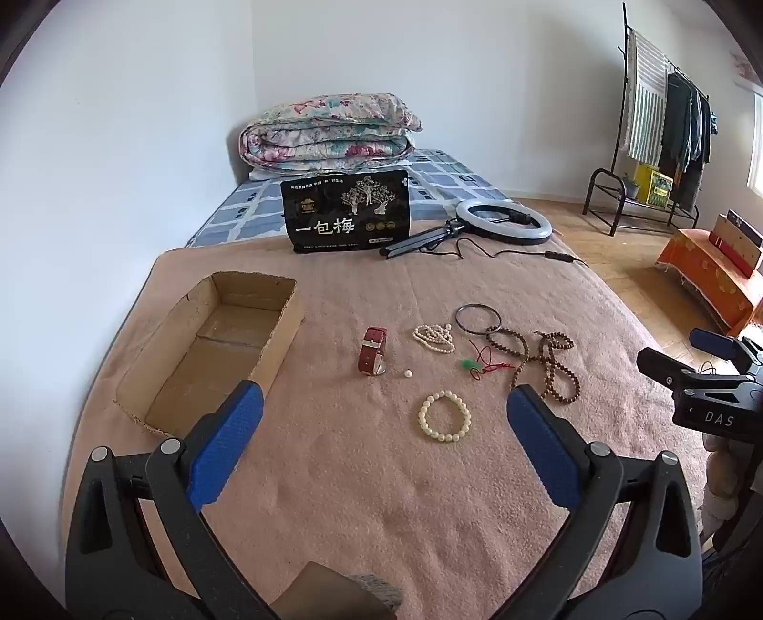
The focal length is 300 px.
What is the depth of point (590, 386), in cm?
30.9
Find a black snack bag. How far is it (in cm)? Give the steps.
Location: (329, 211)
Opposite edges: (284, 216), (409, 207)
Span in the image = sqrt((409 - 284)**2 + (216 - 207)**2) = 125 px
True span ~ 23.6 cm
Depth = focal length * true span / span in the image = 300 * 23.6 / 125 = 56.6 cm
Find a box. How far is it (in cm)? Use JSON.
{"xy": [234, 325], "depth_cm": 39.9}
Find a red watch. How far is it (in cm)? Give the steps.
Location: (372, 365)
Opposite edges: (371, 375), (372, 326)
Span in the image = sqrt((372 - 371)**2 + (375 - 326)**2) = 49 px
True span ~ 5.5 cm
Depth = focal length * true span / span in the image = 300 * 5.5 / 49 = 33.7 cm
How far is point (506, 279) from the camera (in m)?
0.499
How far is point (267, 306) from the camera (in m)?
0.427
